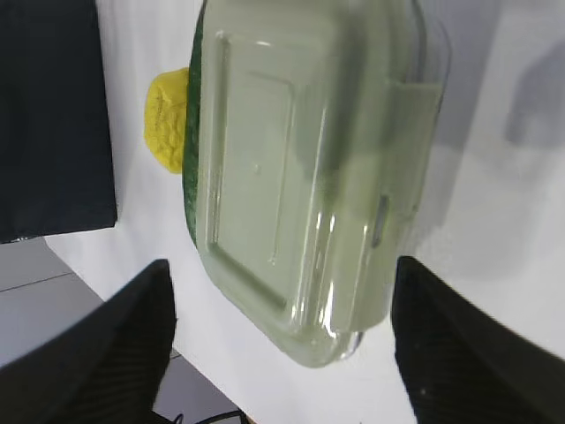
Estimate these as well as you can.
In this image, the depth of the surface at (333,123) is roughly thirteen centimetres.
Depth-wise, of the surface at (335,326) and the surface at (26,360), the nearer is the surface at (26,360).
The distance between the lens and the surface at (150,283) is ten centimetres.
